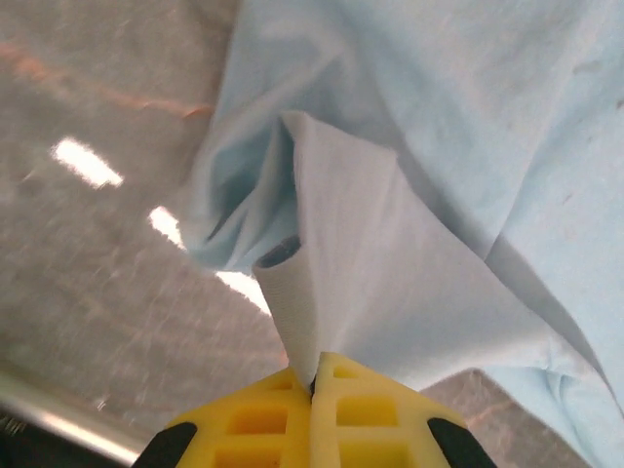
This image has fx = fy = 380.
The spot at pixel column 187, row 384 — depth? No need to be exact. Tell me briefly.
Looking through the camera, the spot at pixel column 187, row 384 is about 21 centimetres away.
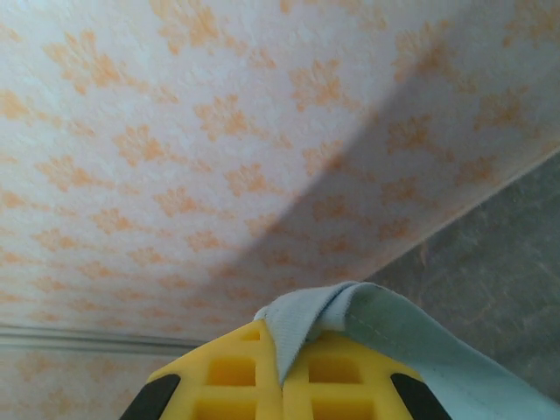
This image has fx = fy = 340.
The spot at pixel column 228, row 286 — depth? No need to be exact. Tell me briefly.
Looking through the camera, the spot at pixel column 228, row 286 is about 61 centimetres away.
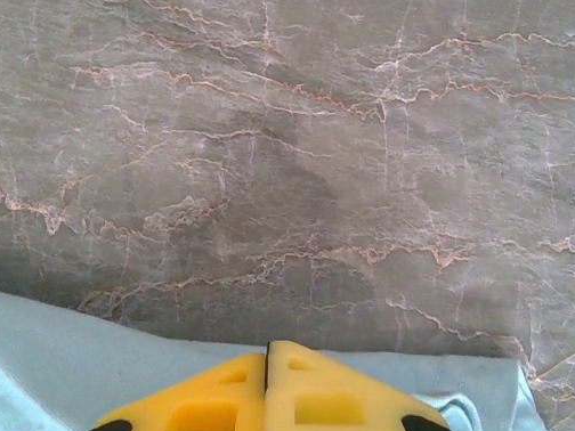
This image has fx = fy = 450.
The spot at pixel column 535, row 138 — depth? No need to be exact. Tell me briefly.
Looking through the camera, the spot at pixel column 535, row 138 is about 14 centimetres away.
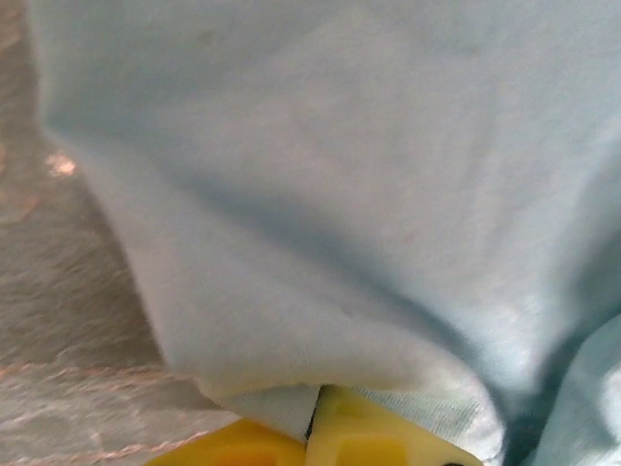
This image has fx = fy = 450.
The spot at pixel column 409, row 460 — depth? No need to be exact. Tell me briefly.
Looking through the camera, the spot at pixel column 409, row 460 is about 6 centimetres away.
